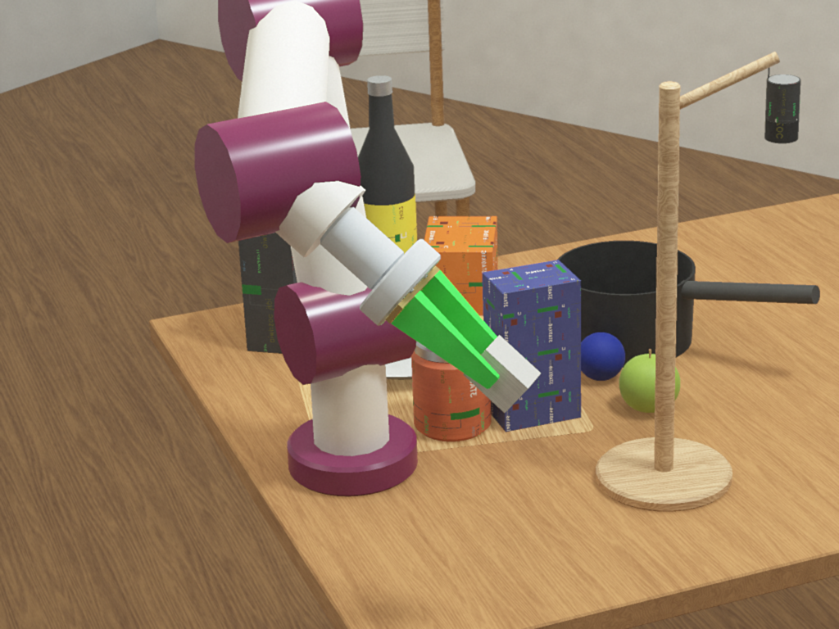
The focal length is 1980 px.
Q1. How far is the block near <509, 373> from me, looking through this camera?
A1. approximately 1.75 meters

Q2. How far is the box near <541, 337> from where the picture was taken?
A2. approximately 2.17 meters

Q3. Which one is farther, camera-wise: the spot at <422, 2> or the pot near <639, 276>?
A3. the spot at <422, 2>

